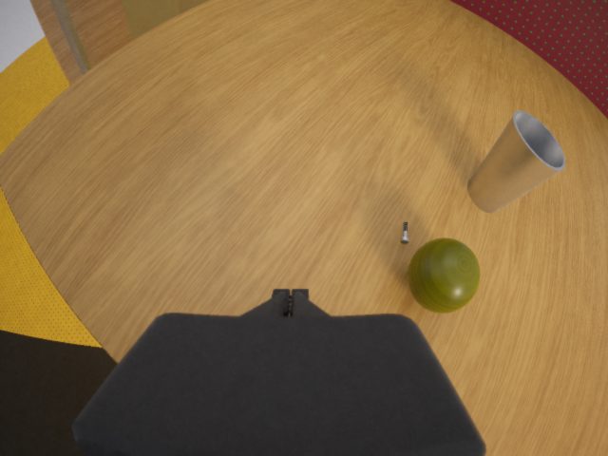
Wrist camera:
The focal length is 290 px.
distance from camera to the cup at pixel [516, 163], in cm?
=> About 19 cm
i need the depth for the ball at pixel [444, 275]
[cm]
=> About 17 cm
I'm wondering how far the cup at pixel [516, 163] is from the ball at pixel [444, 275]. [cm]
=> About 12 cm
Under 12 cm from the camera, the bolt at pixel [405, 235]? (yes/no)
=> No
